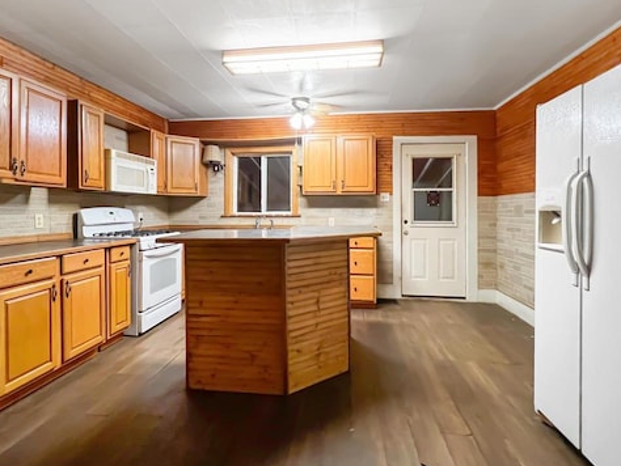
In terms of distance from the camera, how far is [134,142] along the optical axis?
438 centimetres

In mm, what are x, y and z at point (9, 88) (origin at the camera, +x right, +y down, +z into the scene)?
(-1946, -937, 2412)

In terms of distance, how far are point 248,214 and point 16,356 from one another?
3.31 metres

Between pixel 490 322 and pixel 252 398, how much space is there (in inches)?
109

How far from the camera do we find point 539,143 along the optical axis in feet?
6.94

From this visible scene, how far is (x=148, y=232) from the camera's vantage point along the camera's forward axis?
14.0ft

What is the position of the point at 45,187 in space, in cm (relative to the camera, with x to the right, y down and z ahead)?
(-220, -38, 310)

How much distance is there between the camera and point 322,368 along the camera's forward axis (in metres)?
2.64

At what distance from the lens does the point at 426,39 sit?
111 inches

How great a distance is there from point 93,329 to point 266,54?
2.53 meters

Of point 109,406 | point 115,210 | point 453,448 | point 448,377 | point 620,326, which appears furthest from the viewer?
point 115,210

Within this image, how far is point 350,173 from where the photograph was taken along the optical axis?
4.73 meters

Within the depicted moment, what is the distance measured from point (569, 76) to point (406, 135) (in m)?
1.92

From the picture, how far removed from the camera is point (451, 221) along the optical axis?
4998 millimetres

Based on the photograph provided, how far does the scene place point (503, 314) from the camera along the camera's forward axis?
4309 mm

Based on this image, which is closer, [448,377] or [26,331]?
[26,331]

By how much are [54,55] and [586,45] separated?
423cm

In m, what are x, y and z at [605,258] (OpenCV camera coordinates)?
(1.22, 0.10, 1.60)

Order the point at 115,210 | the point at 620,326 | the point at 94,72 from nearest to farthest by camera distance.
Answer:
the point at 620,326, the point at 94,72, the point at 115,210

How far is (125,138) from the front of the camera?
4.34m

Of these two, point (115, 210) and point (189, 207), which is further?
point (189, 207)

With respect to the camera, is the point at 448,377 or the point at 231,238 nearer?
the point at 231,238

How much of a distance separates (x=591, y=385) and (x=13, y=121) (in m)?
3.55
